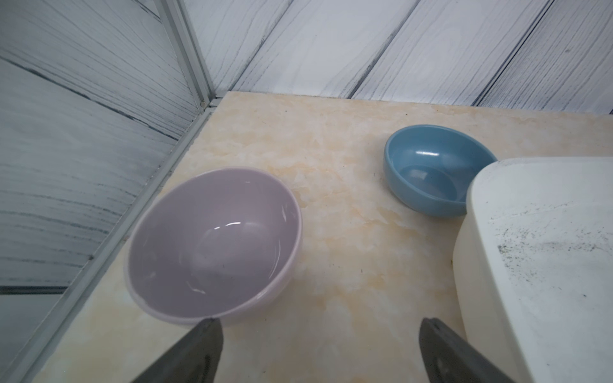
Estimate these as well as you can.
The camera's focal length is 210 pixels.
how far ahead of the gripper tips is the lilac bowl at x=218, y=236 along its axis
(Unit: centimetres) Reply in plain English.
Answer:
10.0 centimeters or so.
sideways offset the lilac bowl at x=218, y=236 vs gripper
(Unit: centimetres) Reply in plain English.
Answer:
Best guess: 8.7 centimeters left.
